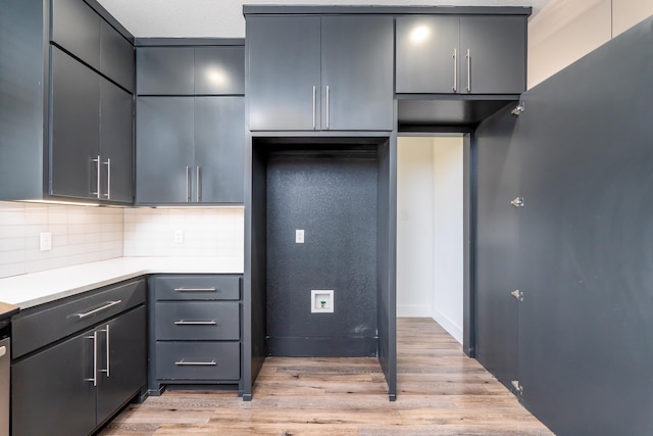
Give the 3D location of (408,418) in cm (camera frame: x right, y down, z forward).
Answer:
(50, 121, 198)

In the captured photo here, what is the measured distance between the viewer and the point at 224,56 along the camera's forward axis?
245 cm

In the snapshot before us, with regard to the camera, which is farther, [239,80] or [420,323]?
[420,323]

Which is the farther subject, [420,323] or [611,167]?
[420,323]

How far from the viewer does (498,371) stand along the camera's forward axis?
241 cm

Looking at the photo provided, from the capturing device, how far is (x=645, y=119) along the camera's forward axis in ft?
4.30

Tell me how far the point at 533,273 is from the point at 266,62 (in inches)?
84.3

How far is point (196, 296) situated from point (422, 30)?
7.55ft

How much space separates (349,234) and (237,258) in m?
0.97

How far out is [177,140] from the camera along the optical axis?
96.8 inches

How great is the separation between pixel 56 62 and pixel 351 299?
2506mm

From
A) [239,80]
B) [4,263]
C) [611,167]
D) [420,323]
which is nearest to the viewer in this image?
[611,167]

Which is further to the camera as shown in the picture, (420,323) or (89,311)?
(420,323)

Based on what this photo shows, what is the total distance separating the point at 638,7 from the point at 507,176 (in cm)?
104

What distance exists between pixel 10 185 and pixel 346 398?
90.5 inches

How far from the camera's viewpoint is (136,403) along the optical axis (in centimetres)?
212

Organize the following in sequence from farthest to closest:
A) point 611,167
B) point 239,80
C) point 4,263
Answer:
point 239,80 > point 4,263 > point 611,167

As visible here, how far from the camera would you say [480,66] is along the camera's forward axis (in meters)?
2.14

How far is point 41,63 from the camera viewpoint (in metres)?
1.67

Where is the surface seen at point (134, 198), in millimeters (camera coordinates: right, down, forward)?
(-1453, -146, 2473)

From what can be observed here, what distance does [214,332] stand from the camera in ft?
7.21

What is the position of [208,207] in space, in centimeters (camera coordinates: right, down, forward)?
(-97, -8, 270)

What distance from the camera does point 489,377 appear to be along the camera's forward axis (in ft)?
8.11
